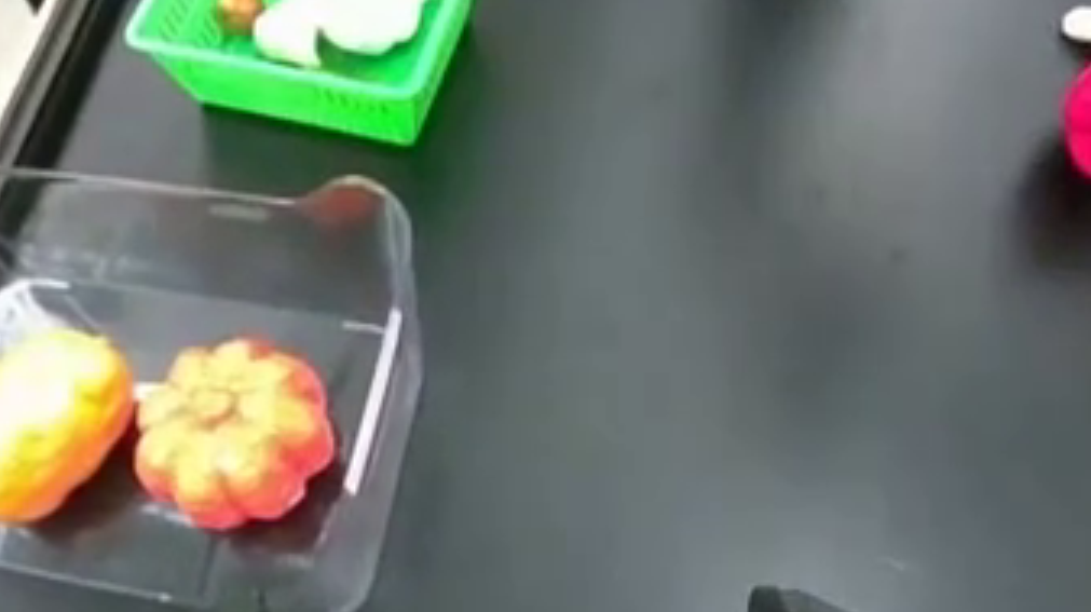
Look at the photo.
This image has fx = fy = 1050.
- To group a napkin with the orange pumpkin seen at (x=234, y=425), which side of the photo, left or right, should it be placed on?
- left
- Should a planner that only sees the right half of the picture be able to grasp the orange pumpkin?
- no
